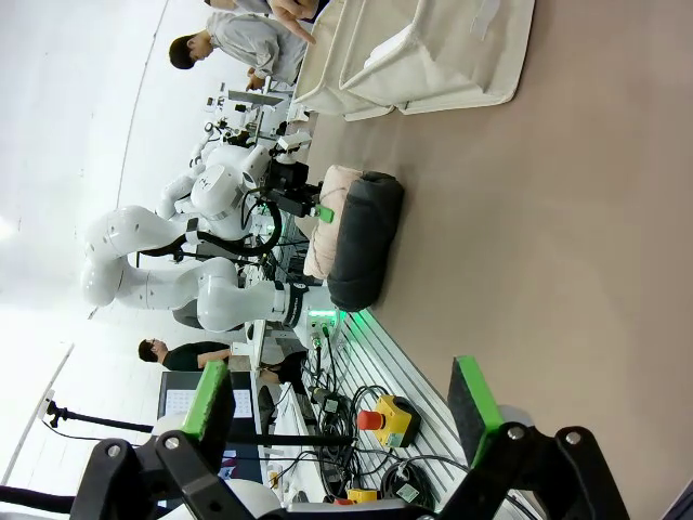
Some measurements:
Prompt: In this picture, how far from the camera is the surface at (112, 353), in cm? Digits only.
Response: 356

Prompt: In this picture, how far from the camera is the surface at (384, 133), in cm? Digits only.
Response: 67

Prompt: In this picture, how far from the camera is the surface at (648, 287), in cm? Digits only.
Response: 21

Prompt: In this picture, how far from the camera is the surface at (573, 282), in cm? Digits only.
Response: 28

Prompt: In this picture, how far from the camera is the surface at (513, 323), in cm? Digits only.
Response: 33

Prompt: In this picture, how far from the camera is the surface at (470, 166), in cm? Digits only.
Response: 43

